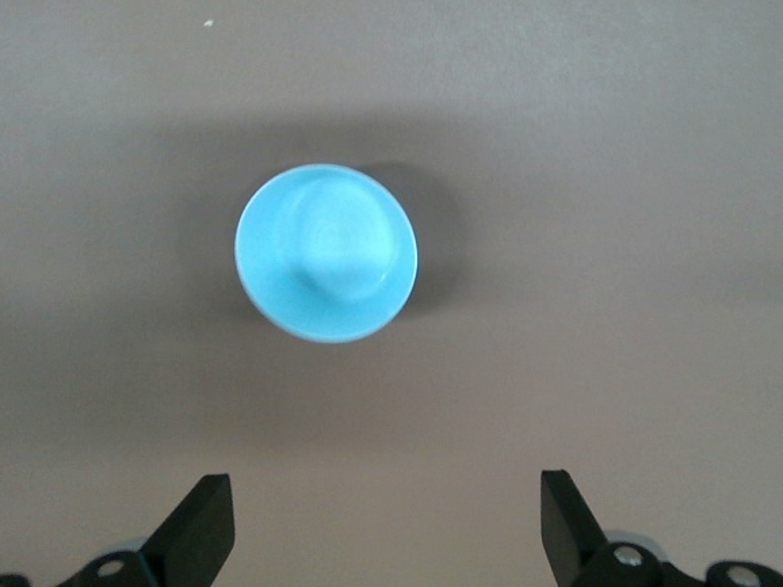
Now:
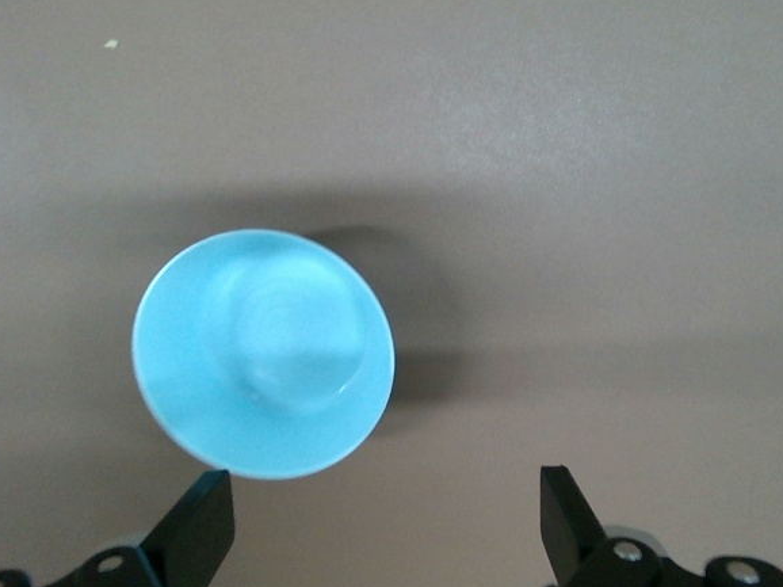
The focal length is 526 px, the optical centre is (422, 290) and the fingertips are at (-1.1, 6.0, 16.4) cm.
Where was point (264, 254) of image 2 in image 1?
[321, 182]
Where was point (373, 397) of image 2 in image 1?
[400, 288]
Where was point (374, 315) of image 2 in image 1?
[402, 226]
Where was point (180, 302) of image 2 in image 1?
[263, 219]
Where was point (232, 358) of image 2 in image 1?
[297, 259]
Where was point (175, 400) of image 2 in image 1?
[262, 285]
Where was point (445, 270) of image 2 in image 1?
[456, 190]
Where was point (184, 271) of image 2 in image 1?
[268, 195]
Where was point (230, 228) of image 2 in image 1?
[295, 163]
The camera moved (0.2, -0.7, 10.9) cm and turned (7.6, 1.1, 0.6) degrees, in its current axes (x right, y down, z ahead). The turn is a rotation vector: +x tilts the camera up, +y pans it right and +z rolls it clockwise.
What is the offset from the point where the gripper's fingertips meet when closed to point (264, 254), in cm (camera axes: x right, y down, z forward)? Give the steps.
In image 1: (321, 182)
Lens distortion: small
Corrected for the turn = (321, 182) rotated by (-7.6, -1.1, -0.6) degrees = (312, 254)
Parallax in x = 312 - 264 = 48 px
Pixels from centre = 312 - 422 = -110 px
Depth = (focal length * move right - pixels from centre * move ahead) / parallax = (526 * 0.2 - (-110) * 10.9) / 48 = (105.2 - (-1199)) / 48 = 1304.2 / 48 = 27.2 cm
Right of the camera = (x - centre x) * depth / focal length = (264 - 422) * 27.2 / 526 = -8.2 cm
Down from the camera = (y - centre y) * depth / focal length = (254 - 290) * 27.2 / 526 = -1.9 cm
From the fingertips = (right, down, depth) - fingertips = (-8.2, -1.9, 27.2) - (-1.1, 6.0, 16.4) = (-7.1, -7.9, 10.8) cm
Would closing now pinch that exact spot? no
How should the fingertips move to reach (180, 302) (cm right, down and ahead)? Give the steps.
In image 1: (263, 219)
Lens distortion: small
Corrected for the turn = (263, 219) rotated by (-7.6, -1.1, -0.6) degrees = (253, 291)
Parallax in x = 253 - 180 = 73 px
Pixels from centre = 253 - 422 = -169 px
Depth = (focal length * move right - pixels from centre * move ahead) / parallax = (526 * 0.2 - (-169) * 10.9) / 73 = (105.2 - (-1842.1)) / 73 = 1947.3 / 73 = 26.7 cm
Right of the camera = (x - centre x) * depth / focal length = (180 - 422) * 26.7 / 526 = -12.3 cm
Down from the camera = (y - centre y) * depth / focal length = (302 - 290) * 26.7 / 526 = 0.6 cm
From the fingertips = (right, down, depth) - fingertips = (-12.3, 0.6, 26.7) - (-1.1, 6.0, 16.4) = (-11.2, -5.4, 10.3) cm
Would closing now pinch that exact spot? no
